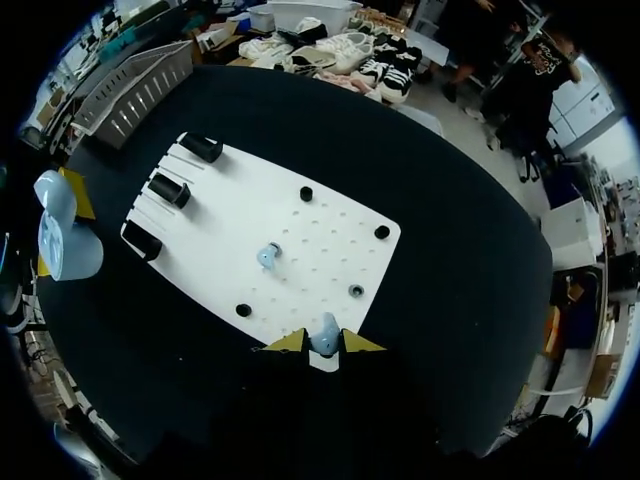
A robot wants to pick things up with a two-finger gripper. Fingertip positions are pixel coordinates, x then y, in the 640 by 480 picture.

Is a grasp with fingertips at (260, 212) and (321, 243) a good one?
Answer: No

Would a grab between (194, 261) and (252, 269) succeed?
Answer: No

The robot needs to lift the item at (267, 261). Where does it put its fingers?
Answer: [[251, 258], [290, 260]]

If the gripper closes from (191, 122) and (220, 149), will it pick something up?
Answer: No

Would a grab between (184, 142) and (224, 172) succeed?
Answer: Yes

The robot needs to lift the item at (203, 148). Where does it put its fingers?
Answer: [[193, 166], [217, 139]]

